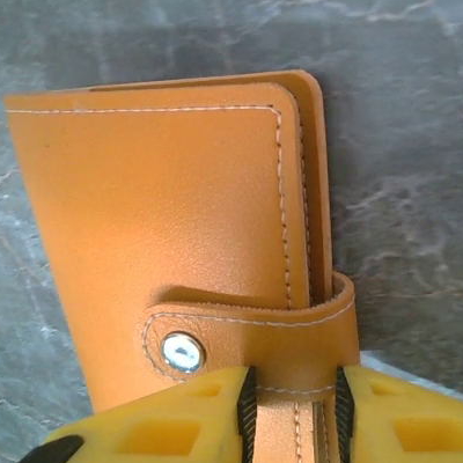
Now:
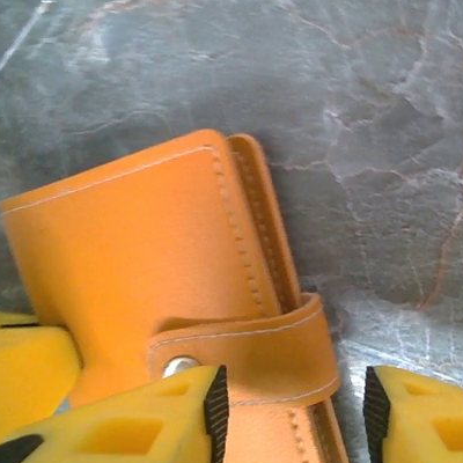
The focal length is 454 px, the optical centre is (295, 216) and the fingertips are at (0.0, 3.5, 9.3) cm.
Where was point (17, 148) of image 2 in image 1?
[47, 23]
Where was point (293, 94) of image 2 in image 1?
out of view
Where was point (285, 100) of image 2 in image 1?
out of view
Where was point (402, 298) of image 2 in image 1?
out of view
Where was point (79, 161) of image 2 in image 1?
[111, 34]
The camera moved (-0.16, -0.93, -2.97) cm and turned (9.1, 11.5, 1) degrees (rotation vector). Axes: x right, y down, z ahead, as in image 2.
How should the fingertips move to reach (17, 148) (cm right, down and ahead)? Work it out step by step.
Match in image 1: (47, 23)
Lens distortion: small
Without the rotation = (47, 23) rotated by (-9.1, -11.5, -1) degrees = (-72, 88)
Disparity in x = -72 − 17 = -89 px
Pixels from centre = -72 − 295 = -367 px
Depth = (focal length × move right − pixels from centre × move ahead) / disparity = (454 × (-0.16) − (-367) × (-2.97)) / (-89) = (-72.64 − 1089.99) / (-89) = -1162.63 / (-89) = 13.1 cm
Right of the camera = (x − centre x) × depth / focal length = (17 − 295) × 13.1 / 454 = -8.0 cm
Down from the camera = (y − centre y) × depth / focal length = (148 − 216) × 13.1 / 454 = -2.0 cm
From the fingertips = (right, down, depth) − fingertips = (-8.0, -2.0, 13.1) − (0.0, 3.5, 9.3) = (-8.0, -5.5, 3.8) cm
Would the fingertips close on that exact spot? no
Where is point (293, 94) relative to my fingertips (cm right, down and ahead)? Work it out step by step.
Match in image 1: out of view, so can't triangulate
Estimated depth ≈ 10.9 cm
Right of the camera = (x − centre x) × depth / focal length = (293 − 295) × 10.9 / 454 = 0.0 cm
Down from the camera = (y − centre y) × depth / focal length = (94 − 216) × 10.9 / 454 = -2.9 cm
From the fingertips = (right, down, depth) − fingertips = (0.0, -2.9, 10.9) − (0.0, 3.5, 9.3) = (0.0, -6.4, 1.6) cm
Would the fingertips close on that exact spot? no
